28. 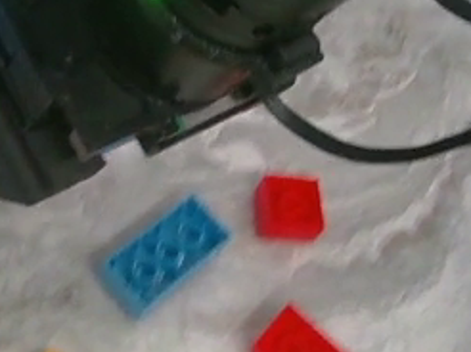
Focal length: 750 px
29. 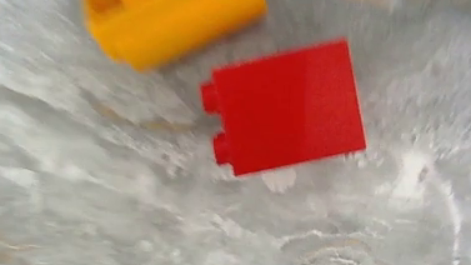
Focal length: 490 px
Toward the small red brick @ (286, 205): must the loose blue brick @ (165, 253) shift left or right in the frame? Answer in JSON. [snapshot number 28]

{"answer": "right"}

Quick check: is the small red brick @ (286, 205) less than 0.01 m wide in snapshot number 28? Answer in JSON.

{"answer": false}

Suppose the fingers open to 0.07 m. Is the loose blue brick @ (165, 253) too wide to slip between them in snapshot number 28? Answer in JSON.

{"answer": false}

